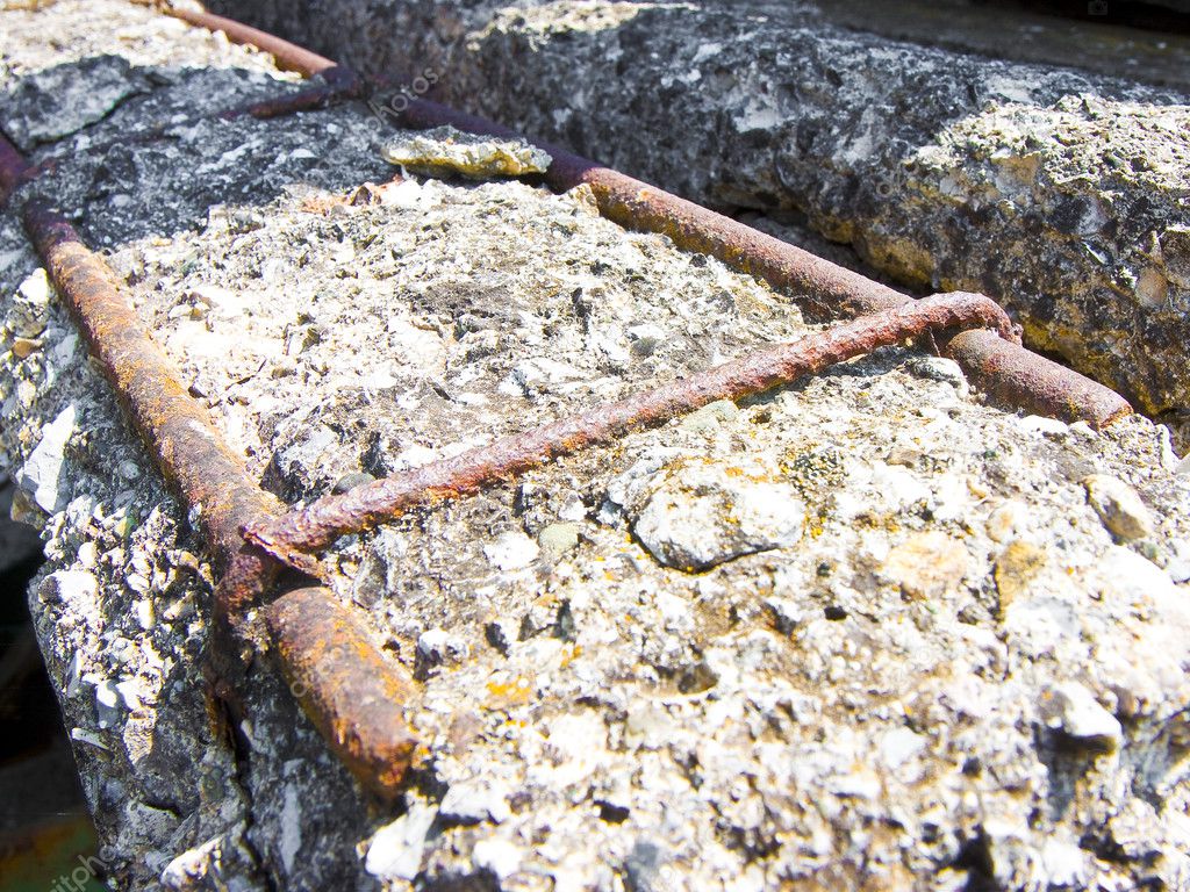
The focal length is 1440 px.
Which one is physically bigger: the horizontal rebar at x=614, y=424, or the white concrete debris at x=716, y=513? horizontal rebar
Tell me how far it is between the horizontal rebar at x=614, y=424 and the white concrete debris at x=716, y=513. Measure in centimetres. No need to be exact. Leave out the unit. 4
